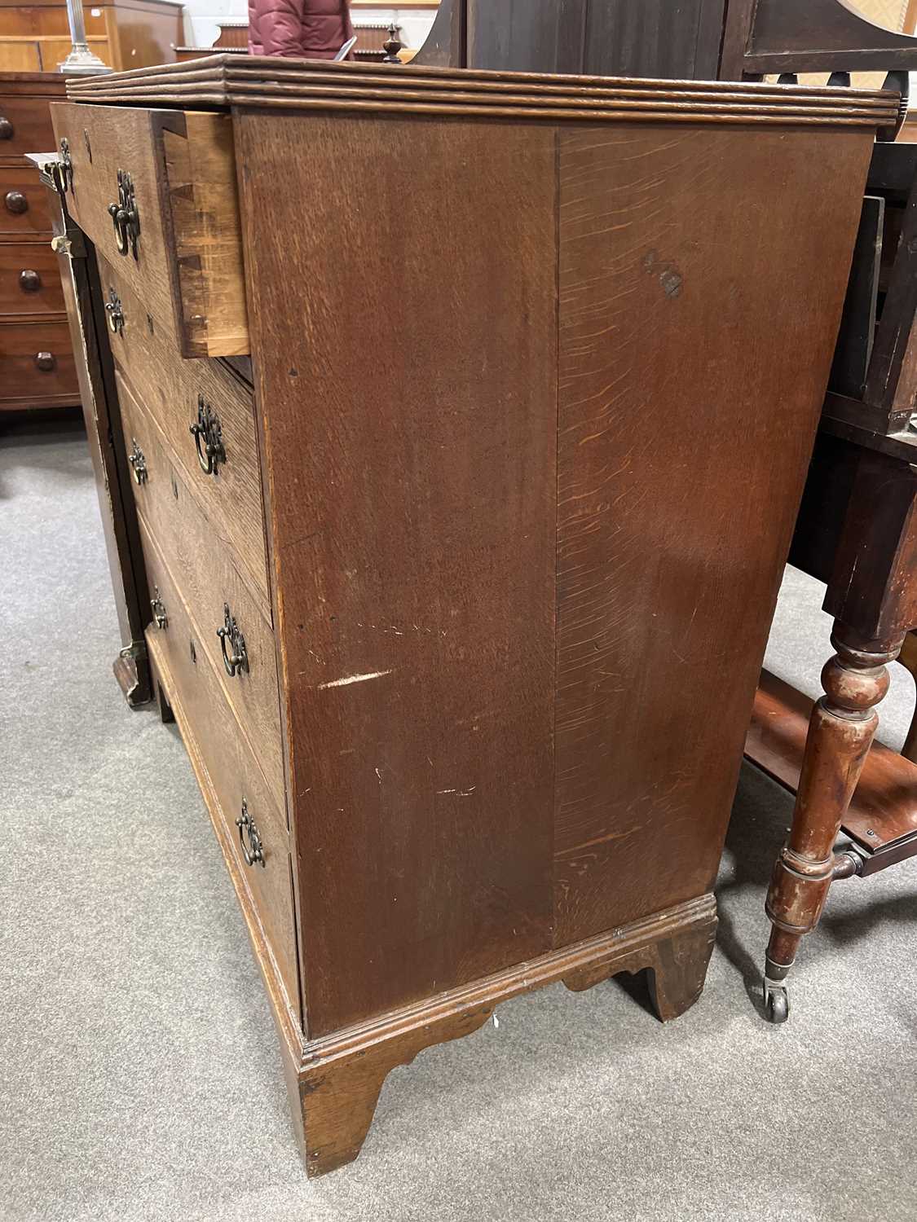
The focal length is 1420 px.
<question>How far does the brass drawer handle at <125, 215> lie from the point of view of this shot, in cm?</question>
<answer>133.0 cm</answer>
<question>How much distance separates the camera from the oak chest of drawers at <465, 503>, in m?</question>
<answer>1.320 m</answer>
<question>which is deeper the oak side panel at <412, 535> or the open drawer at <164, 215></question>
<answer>the oak side panel</answer>
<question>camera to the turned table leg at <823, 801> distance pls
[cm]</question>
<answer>171.3 cm</answer>
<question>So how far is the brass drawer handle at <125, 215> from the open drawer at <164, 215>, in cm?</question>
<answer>22.9 cm</answer>
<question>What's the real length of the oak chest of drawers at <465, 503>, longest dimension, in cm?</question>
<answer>105.5 cm</answer>
